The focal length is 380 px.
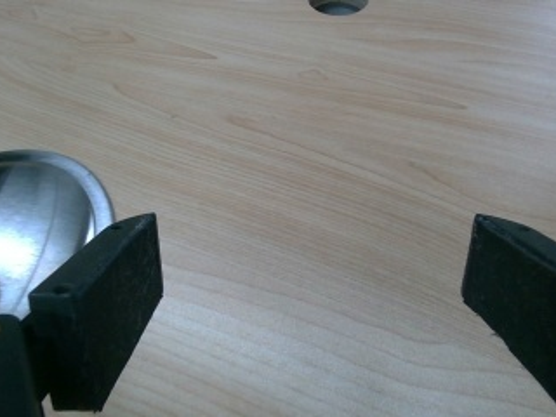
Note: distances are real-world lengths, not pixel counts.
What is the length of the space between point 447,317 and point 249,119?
16.1 centimetres

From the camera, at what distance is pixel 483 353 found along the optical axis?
0.163m

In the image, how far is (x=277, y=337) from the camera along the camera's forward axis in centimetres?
17.0

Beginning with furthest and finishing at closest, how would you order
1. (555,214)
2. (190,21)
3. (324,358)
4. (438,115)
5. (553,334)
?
(190,21)
(438,115)
(555,214)
(324,358)
(553,334)

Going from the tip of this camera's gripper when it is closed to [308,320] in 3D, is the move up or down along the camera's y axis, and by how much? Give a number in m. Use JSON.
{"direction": "down", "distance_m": 0.045}

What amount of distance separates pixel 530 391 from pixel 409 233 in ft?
0.273

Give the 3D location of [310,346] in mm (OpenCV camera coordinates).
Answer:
(14, 61, 167)

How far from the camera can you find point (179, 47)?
0.940 ft

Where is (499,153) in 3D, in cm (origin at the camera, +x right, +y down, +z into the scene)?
(13.0, -3.2, 22.0)

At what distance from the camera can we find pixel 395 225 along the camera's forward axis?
19.8cm

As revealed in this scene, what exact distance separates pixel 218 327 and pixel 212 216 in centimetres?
6.0

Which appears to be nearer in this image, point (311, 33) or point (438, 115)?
point (438, 115)

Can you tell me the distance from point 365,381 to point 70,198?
7.10 inches

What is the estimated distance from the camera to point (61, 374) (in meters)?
0.065

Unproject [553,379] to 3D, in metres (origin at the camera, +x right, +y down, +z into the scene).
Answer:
(0.052, 0.033, 0.071)

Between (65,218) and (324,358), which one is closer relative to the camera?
(324,358)

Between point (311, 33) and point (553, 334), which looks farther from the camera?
point (311, 33)

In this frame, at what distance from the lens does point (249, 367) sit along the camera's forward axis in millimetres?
164

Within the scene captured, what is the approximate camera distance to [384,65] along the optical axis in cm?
26.5

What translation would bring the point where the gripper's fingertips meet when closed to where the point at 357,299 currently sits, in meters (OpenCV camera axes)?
(0.028, 0.037, 0.065)

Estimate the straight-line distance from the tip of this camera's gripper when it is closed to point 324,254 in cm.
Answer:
8.1

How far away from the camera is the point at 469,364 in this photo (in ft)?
0.528

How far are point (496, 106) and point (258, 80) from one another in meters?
0.157

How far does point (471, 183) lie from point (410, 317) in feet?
0.287

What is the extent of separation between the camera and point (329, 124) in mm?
238

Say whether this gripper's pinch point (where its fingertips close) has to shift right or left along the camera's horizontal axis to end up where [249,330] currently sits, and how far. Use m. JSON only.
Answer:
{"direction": "left", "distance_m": 0.022}

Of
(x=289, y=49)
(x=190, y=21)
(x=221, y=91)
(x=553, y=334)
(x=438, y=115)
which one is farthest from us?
(x=190, y=21)
